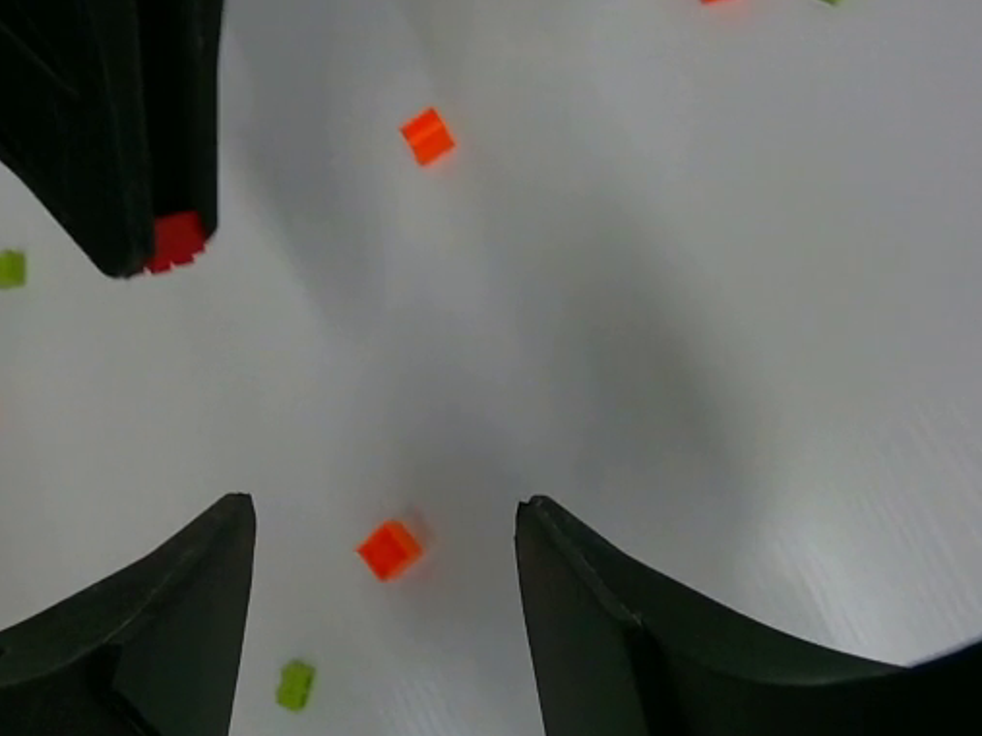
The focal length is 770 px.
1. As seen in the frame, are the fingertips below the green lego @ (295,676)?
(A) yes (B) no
(B)
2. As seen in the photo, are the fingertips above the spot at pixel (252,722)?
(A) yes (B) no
(A)
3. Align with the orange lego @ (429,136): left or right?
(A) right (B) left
(A)
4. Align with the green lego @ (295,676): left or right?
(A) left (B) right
(A)
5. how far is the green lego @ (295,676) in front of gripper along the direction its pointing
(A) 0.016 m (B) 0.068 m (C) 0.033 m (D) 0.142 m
(C)
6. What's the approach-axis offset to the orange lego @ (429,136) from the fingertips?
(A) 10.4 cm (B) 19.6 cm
(B)
